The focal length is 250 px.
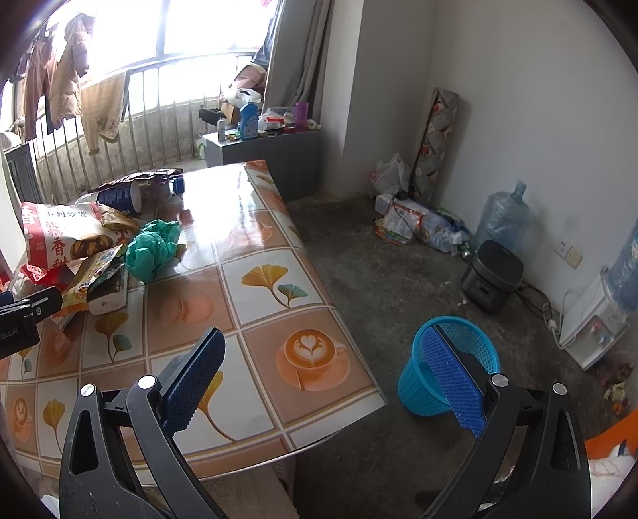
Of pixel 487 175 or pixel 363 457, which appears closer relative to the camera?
pixel 363 457

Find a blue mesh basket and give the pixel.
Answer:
[459,339]

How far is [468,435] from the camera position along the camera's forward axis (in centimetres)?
51.3

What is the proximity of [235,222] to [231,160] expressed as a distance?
82.4cm

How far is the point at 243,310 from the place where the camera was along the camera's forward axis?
0.233 m

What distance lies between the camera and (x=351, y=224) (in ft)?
4.149

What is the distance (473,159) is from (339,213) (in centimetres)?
87.7

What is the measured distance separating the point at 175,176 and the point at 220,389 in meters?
0.403

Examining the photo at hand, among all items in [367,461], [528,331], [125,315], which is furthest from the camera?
[528,331]

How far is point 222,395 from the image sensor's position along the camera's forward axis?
16.6 centimetres

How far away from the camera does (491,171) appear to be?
1.085m

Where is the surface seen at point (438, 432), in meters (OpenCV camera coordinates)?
(0.324, 0.492, 0.531)

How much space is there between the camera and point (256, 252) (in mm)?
299

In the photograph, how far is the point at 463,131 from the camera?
113.5cm

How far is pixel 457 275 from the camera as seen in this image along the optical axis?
1045 millimetres

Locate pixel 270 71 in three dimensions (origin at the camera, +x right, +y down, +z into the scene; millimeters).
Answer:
(-323, -1096, 1056)

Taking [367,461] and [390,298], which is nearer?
[367,461]

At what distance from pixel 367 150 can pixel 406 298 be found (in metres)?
0.902
